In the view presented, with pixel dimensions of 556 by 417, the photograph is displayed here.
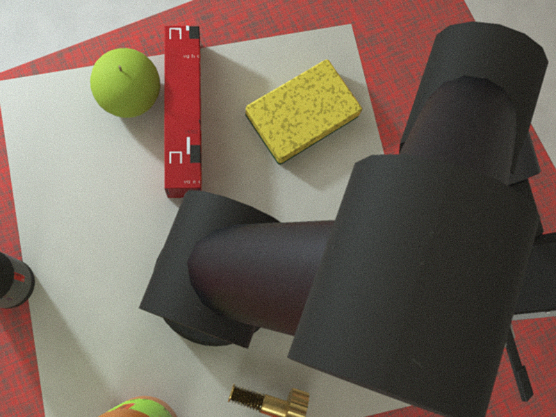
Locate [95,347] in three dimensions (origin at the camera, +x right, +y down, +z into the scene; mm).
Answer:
(-191, 146, 701)

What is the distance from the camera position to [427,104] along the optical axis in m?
0.529

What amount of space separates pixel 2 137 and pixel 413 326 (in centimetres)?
58.8

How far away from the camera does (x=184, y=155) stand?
27.70 inches

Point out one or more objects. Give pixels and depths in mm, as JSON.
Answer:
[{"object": "bolt", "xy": [272, 403], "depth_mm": 672}, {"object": "sponge", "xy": [303, 111], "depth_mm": 747}, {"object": "box", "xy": [182, 110], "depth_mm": 713}]

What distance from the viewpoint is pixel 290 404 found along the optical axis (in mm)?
661

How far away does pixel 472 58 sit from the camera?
54.8 centimetres

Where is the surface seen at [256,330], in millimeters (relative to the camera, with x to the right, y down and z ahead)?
(-22, 125, 687)

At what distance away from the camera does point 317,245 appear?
1.231 feet

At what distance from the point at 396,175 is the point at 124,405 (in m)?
0.374

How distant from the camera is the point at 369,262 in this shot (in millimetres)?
311

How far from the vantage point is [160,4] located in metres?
1.478

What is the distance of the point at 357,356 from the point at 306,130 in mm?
471

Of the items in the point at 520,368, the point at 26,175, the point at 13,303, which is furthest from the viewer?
the point at 26,175

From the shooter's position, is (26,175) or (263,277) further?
(26,175)

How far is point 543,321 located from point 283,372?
0.973ft

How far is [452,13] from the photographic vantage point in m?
0.815

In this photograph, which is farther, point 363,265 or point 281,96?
point 281,96
